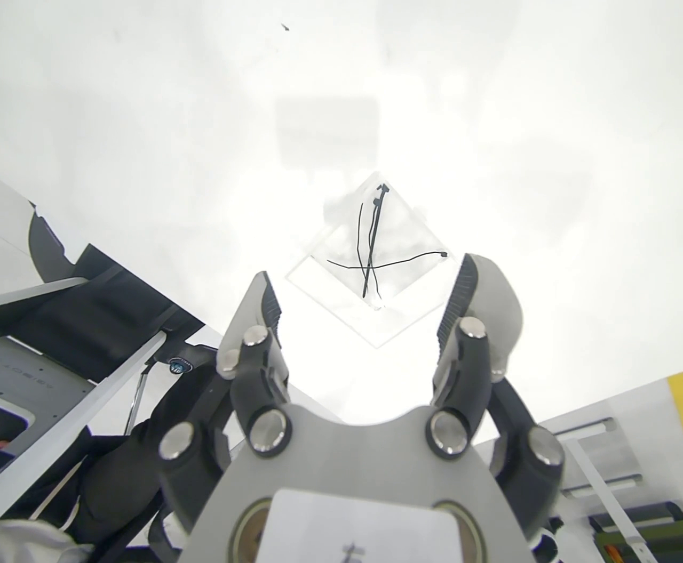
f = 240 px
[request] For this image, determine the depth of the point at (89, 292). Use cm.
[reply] 51 centimeters
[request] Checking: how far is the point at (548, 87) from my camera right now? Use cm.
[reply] 14 centimeters
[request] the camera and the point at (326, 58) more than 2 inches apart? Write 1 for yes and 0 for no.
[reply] 1
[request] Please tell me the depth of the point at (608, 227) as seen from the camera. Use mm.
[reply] 176 millimeters
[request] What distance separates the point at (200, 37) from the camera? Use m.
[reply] 0.14 meters
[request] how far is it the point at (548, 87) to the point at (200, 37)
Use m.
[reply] 0.21 meters
